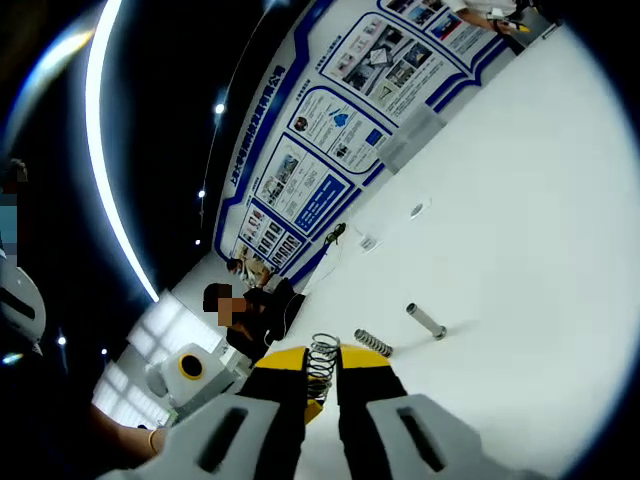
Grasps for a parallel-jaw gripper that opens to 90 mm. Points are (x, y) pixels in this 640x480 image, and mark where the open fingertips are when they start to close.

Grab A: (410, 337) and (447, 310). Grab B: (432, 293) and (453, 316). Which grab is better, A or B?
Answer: A

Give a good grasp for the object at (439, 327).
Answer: [[407, 324], [449, 321]]

